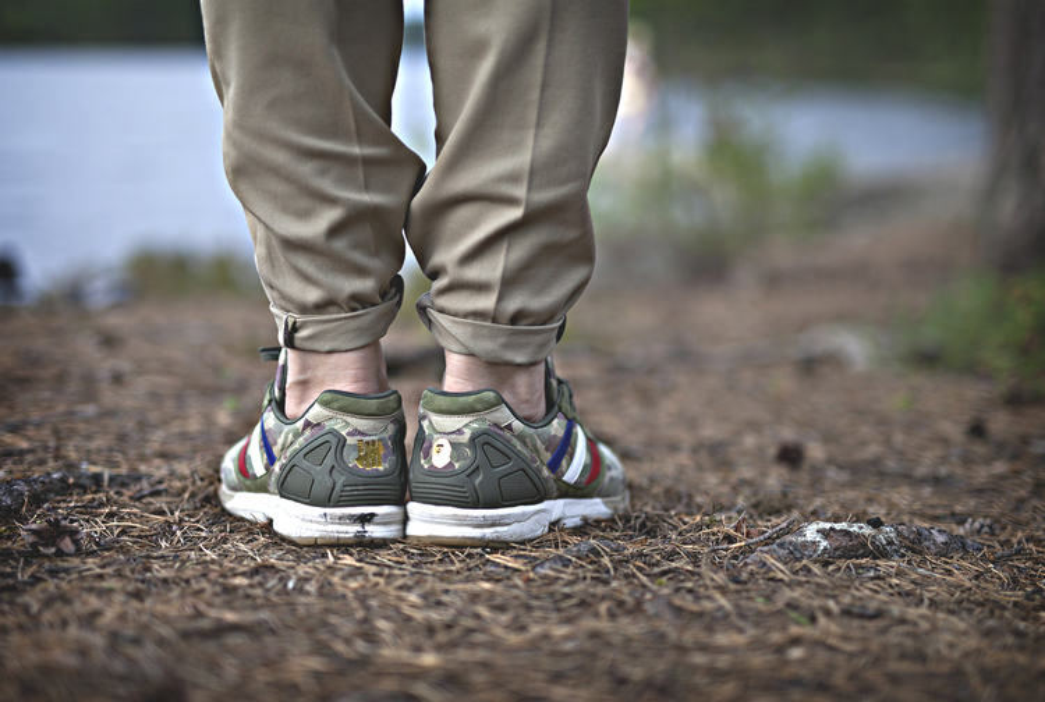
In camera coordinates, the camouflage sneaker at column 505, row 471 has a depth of 52.3 cm.
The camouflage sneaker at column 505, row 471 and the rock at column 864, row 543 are 22.6 cm apart.
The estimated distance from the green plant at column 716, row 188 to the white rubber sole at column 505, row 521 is 206.5 cm.
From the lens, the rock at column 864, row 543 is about 52.3 cm away.
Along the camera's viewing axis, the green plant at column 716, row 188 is 242.4 cm out.
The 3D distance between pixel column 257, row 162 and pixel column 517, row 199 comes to 15.2 cm.
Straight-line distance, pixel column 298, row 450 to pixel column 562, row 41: 29.1 cm.
